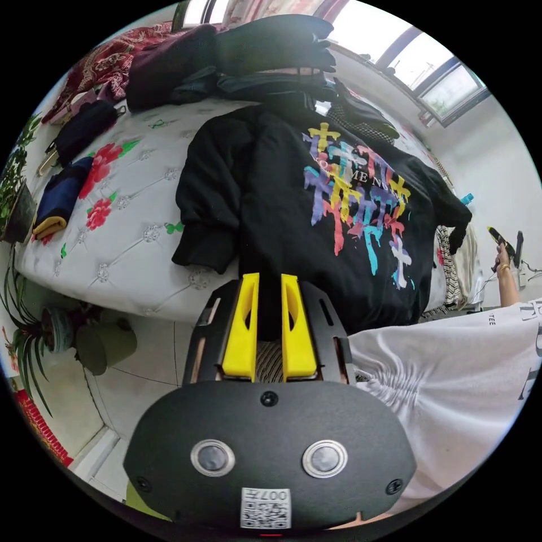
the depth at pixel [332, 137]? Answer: I'd say 14.8 in.
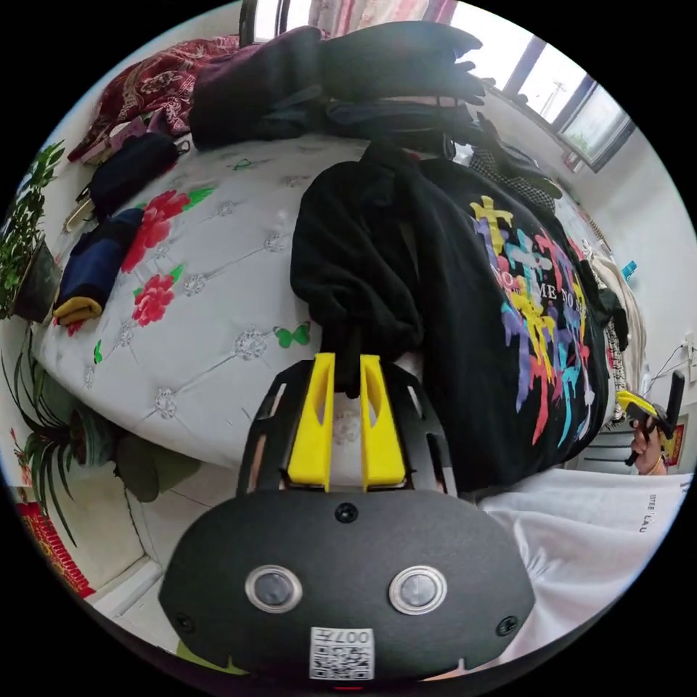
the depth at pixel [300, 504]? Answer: I'd say 1.9 in.
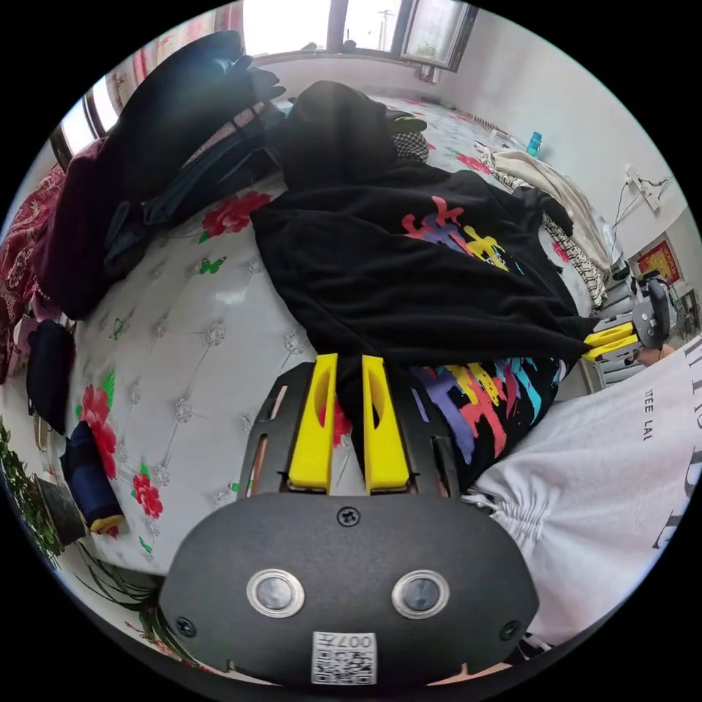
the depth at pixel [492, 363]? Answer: I'd say 11.3 in.
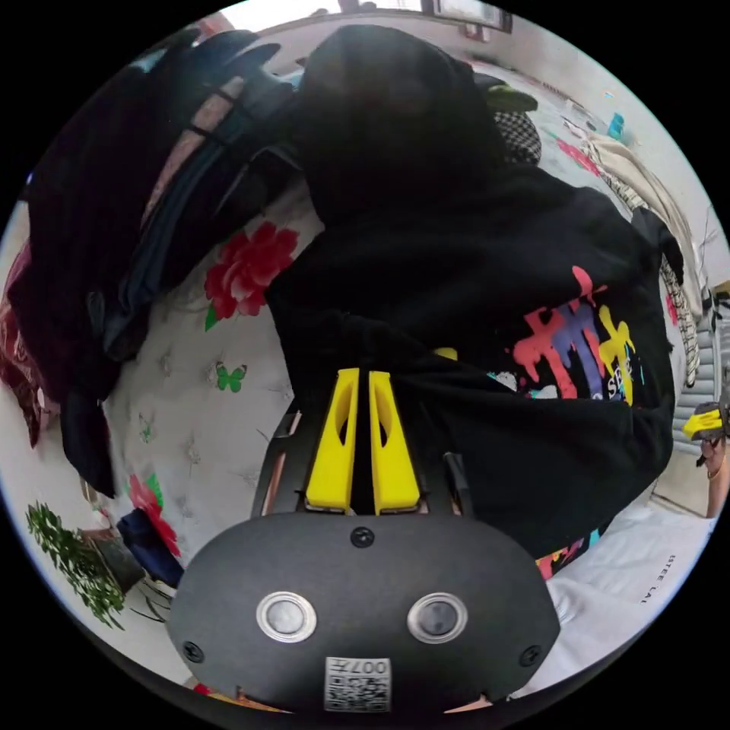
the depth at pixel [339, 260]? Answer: I'd say 8.1 in.
